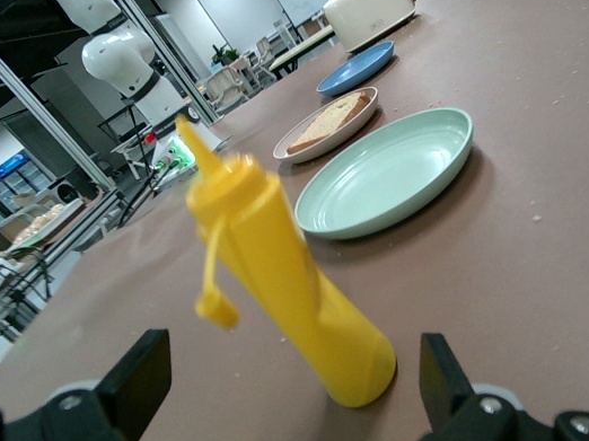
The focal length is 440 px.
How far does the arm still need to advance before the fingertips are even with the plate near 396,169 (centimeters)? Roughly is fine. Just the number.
30
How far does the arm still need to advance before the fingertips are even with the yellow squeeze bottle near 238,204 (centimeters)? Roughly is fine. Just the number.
3
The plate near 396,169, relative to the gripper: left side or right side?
right
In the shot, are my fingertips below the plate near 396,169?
yes
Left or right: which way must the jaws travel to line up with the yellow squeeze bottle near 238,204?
left
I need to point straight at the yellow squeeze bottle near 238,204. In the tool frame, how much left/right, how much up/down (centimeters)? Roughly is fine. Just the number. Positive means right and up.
-3, 5
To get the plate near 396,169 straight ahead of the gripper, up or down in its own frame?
up
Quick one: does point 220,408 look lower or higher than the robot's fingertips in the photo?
lower
